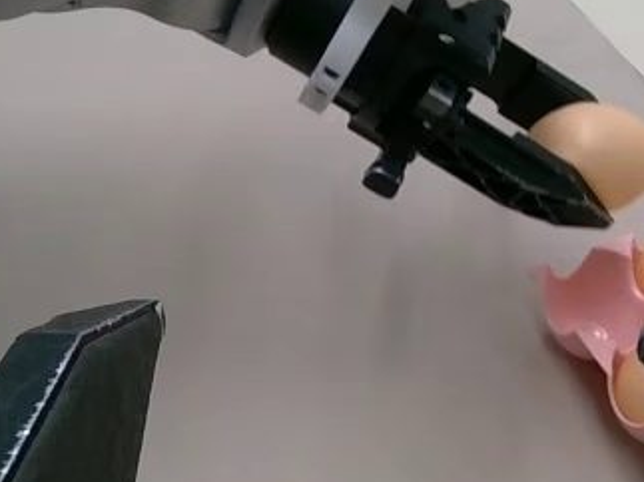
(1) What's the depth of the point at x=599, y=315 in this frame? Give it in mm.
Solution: About 330 mm from the camera.
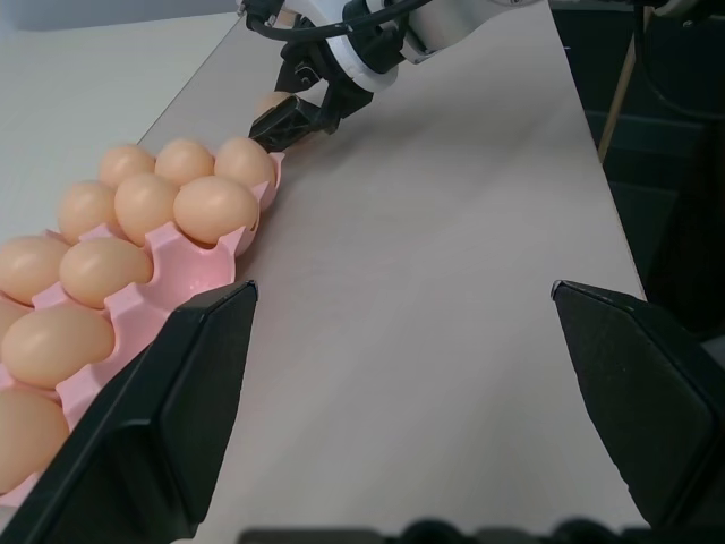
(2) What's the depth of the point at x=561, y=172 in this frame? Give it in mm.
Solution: About 293 mm from the camera.
